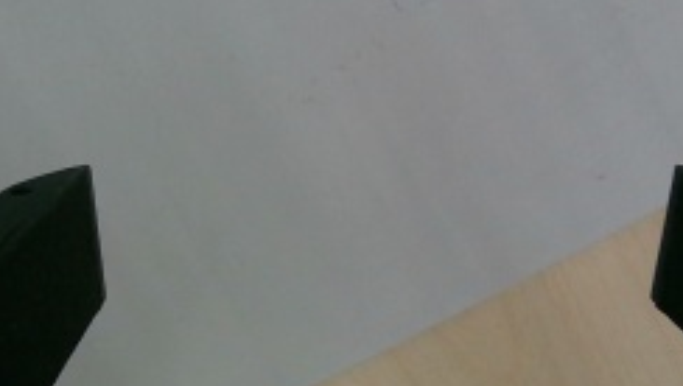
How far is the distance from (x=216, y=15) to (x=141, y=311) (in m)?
0.148

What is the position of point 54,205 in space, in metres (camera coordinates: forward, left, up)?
(0.079, 0.038, -0.002)

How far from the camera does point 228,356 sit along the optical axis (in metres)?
0.300

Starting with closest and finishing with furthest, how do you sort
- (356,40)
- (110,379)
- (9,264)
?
(9,264), (356,40), (110,379)

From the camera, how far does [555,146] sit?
0.282 metres

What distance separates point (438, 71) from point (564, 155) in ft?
0.228

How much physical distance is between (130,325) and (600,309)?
231 mm

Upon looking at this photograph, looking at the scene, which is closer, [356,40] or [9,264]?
[9,264]

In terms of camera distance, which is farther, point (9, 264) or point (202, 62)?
point (202, 62)

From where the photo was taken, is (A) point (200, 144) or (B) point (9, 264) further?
(A) point (200, 144)

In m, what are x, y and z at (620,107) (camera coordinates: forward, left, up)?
(0.279, -0.126, 0.039)

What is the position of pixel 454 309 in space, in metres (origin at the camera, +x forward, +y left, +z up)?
(0.294, -0.053, -0.055)

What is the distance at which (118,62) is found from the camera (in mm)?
280

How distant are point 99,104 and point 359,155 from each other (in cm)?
12.6

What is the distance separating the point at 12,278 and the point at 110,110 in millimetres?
230

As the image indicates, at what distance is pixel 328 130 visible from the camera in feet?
0.928

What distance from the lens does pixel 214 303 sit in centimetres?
29.6

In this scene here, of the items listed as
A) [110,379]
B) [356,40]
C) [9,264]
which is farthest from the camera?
[110,379]

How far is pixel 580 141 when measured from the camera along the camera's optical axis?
0.282 m

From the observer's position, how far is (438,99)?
28.0cm

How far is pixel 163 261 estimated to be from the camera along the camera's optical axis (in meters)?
0.293

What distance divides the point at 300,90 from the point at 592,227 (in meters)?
0.149

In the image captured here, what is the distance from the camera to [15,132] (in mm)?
286
